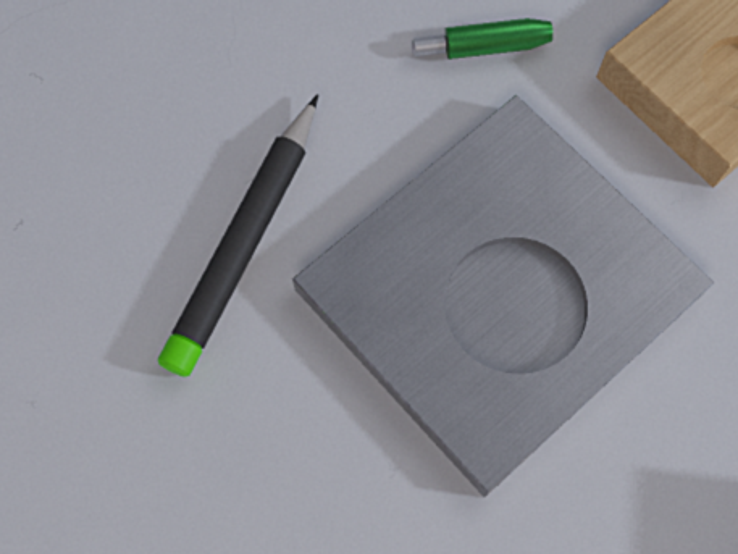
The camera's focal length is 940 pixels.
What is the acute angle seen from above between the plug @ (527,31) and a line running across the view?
7 degrees
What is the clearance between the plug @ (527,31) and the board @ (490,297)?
1.8 cm
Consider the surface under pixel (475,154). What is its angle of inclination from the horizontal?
0 degrees
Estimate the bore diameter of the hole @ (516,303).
4.0 cm
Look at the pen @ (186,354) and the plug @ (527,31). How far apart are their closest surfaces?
3.2 cm
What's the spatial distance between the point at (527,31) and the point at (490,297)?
8.6 cm
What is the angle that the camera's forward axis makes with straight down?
19 degrees
